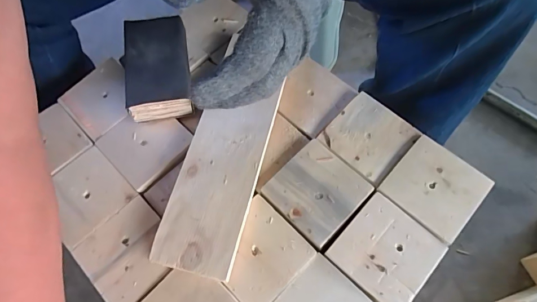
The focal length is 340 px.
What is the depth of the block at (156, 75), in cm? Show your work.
Opposite edges: (150, 18), (161, 119)
Physical span ≈ 12.9 cm
Span in the image = √((161 - 150)² + (119 - 18)²) = 102 px
Depth = focal length · physical span / span in the image = 340 · 12.9 / 102 = 43.0 cm
